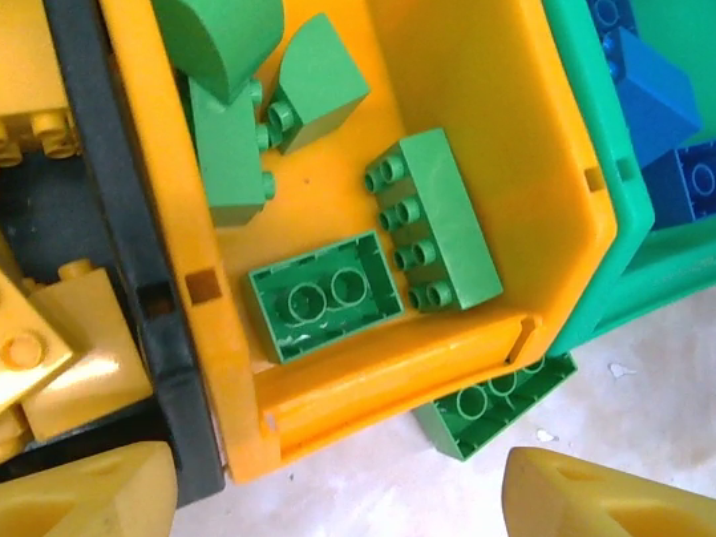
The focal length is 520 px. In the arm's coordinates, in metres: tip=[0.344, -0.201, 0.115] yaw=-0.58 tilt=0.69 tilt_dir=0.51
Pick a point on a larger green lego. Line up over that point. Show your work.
Larger green lego: pixel (460, 422)
Going straight down, the gripper lands at: (269, 432)
Error right in the image: about 0.083 m
Error up in the image: about -0.004 m
Image right, in the arm's axes = (cos(yaw), sin(yaw)) = (cos(-0.58), sin(-0.58)) = (0.836, -0.548)
Image up, in the arm's axes = (-sin(yaw), cos(yaw)) = (0.548, 0.836)
Move = error right * image right + error up * image up = 0.083 * (0.836, -0.548) + (-0.004) * (0.548, 0.836) = (0.067, -0.049) m
New position = tip + move = (0.344, -0.201) + (0.067, -0.049) = (0.411, -0.250) m
Length of the move = sqrt(0.067^2 + (-0.049)^2) = 0.083 m
Lined up before moving (within 0.02 m)? 0.083 >= 0.02, so no
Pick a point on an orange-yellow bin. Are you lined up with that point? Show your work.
Orange-yellow bin: pixel (448, 40)
Going straight down, the gripper lands at: (269, 432)
Error right in the image: about 0.061 m
Error up in the image: about 0.132 m
Image right, in the arm's axes = (cos(yaw), sin(yaw)) = (cos(-0.58), sin(-0.58)) = (0.836, -0.548)
Image up, in the arm's axes = (-sin(yaw), cos(yaw)) = (0.548, 0.836)
Move = error right * image right + error up * image up = 0.061 * (0.836, -0.548) + 0.132 * (0.548, 0.836) = (0.123, 0.077) m
New position = tip + move = (0.344, -0.201) + (0.123, 0.077) = (0.467, -0.124) m
Length of the move = sqrt(0.123^2 + 0.077^2) = 0.145 m
Lined up (within 0.02 m)? 0.145 >= 0.02, so no
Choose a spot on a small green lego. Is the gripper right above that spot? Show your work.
Small green lego: pixel (322, 89)
Going straight down, the gripper lands at: (269, 432)
Error right in the image: about 0.018 m
Error up in the image: about 0.108 m
Image right, in the arm's axes = (cos(yaw), sin(yaw)) = (cos(-0.58), sin(-0.58)) = (0.836, -0.548)
Image up, in the arm's axes = (-sin(yaw), cos(yaw)) = (0.548, 0.836)
Move = error right * image right + error up * image up = 0.018 * (0.836, -0.548) + 0.108 * (0.548, 0.836) = (0.074, 0.080) m
New position = tip + move = (0.344, -0.201) + (0.074, 0.080) = (0.418, -0.121) m
Length of the move = sqrt(0.074^2 + 0.080^2) = 0.109 m
Lined up (within 0.02 m)? 0.109 >= 0.02, so no
